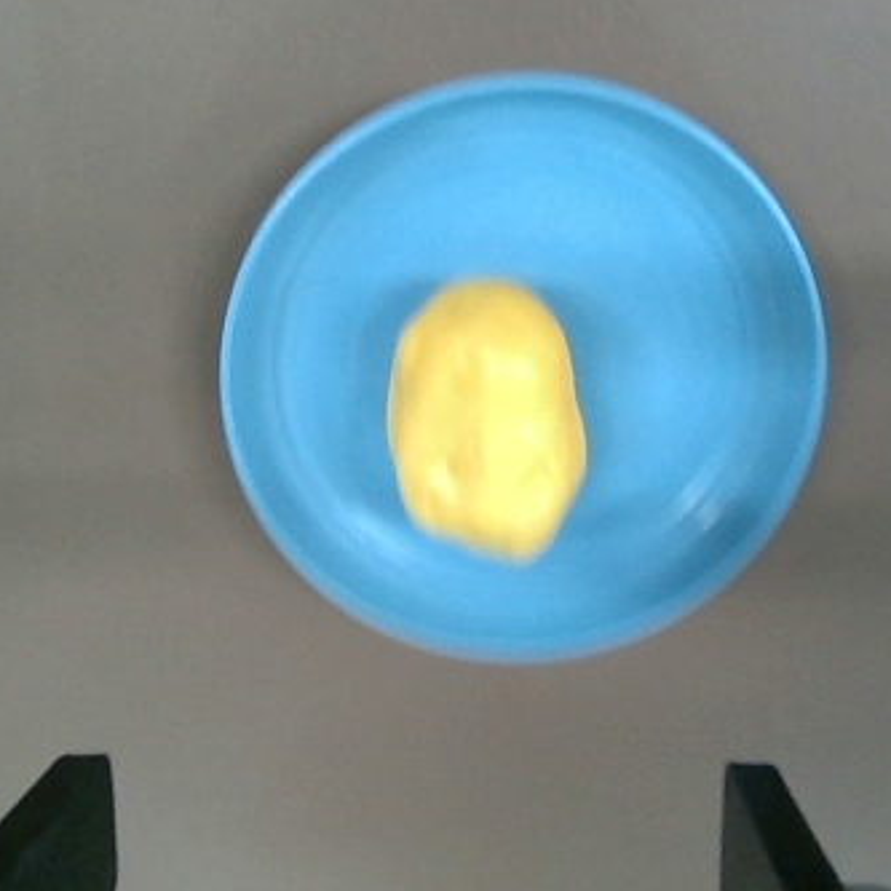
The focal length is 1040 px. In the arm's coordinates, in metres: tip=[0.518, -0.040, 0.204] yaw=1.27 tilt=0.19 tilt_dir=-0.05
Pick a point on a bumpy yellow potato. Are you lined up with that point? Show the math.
Bumpy yellow potato: at (485, 426)
Going straight down, the gripper lands at: (428, 450)
Error right in the image ≈ 0.017 m
Error up in the image ≈ 0.008 m
Image right, in the arm's axes = (cos(yaw), sin(yaw)) = (cos(1.27), sin(1.27)) = (0.296, 0.955)
Image up, in the arm's axes = (-sin(yaw), cos(yaw)) = (-0.955, 0.296)
Move = error right × image right + error up × image up = 0.017 × (0.296, 0.955) + 0.008 × (-0.955, 0.296) = (-0.003, 0.019) m
New position = tip + move = (0.518, -0.040) + (-0.003, 0.019) = (0.515, -0.021) m
Distance to move = √((-0.003)² + 0.019²) = 0.019 m
Lined up (within 0.02 m)? 0.019 < 0.02, so yes
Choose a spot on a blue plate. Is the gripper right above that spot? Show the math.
Blue plate: at (571, 185)
Going straight down, the gripper lands at: (428, 450)
Error right in the image ≈ 0.047 m
Error up in the image ≈ 0.073 m
Image right, in the arm's axes = (cos(yaw), sin(yaw)) = (cos(1.27), sin(1.27)) = (0.296, 0.955)
Image up, in the arm's axes = (-sin(yaw), cos(yaw)) = (-0.955, 0.296)
Move = error right × image right + error up × image up = 0.047 × (0.296, 0.955) + 0.073 × (-0.955, 0.296) = (-0.056, 0.066) m
New position = tip + move = (0.518, -0.040) + (-0.056, 0.066) = (0.462, 0.026) m
Distance to move = √((-0.056)² + 0.066²) = 0.087 m
Lined up (within 0.02 m)? 0.087 ≥ 0.02, so no
